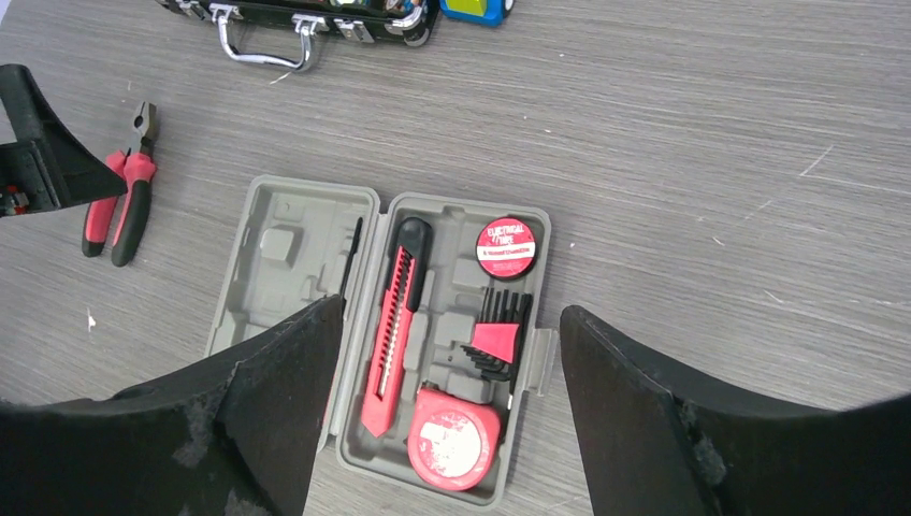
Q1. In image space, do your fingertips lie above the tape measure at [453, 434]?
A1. Yes.

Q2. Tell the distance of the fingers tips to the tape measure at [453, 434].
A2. 18.3 centimetres.

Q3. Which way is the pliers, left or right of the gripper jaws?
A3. Left.

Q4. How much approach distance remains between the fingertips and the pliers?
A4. 26.5 centimetres.

